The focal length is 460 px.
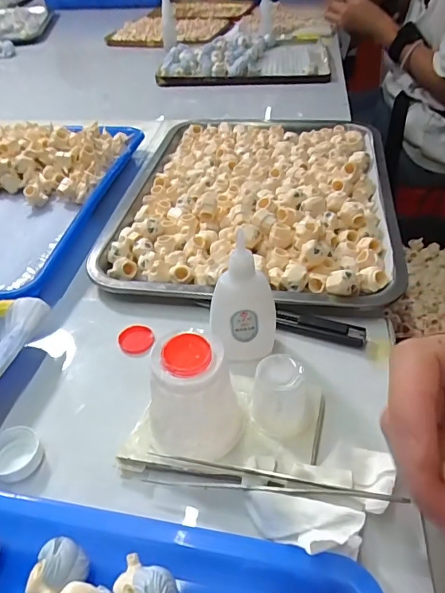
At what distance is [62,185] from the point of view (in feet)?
1.557

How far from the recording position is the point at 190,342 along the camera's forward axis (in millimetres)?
246

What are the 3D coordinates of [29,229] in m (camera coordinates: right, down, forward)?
(-0.191, -0.066, 0.453)

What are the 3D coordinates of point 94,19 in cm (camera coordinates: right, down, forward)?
(-31.8, -69.0, 114.6)

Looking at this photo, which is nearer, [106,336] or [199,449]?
[199,449]

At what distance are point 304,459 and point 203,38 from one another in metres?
0.914

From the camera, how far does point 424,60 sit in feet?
2.958

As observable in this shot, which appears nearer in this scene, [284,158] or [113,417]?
[113,417]

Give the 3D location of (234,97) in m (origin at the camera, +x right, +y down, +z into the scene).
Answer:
(0.022, -0.353, 0.816)

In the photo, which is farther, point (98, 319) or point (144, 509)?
point (98, 319)

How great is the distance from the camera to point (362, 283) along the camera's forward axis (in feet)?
1.175

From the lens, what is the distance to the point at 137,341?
1.113ft

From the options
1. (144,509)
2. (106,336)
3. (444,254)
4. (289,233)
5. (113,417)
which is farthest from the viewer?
(444,254)

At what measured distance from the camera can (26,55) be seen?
3.206 ft

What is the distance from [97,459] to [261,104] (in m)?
0.729

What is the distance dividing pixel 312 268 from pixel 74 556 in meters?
0.255

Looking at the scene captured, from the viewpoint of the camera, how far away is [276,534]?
22.5 centimetres

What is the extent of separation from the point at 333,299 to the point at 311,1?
122.7cm

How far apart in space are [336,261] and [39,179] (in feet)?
1.061

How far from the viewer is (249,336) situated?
0.312 meters

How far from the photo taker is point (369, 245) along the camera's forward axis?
0.382 metres

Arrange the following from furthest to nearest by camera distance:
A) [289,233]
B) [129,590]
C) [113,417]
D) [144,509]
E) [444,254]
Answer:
[444,254], [289,233], [113,417], [144,509], [129,590]

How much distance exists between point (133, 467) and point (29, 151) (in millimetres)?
395
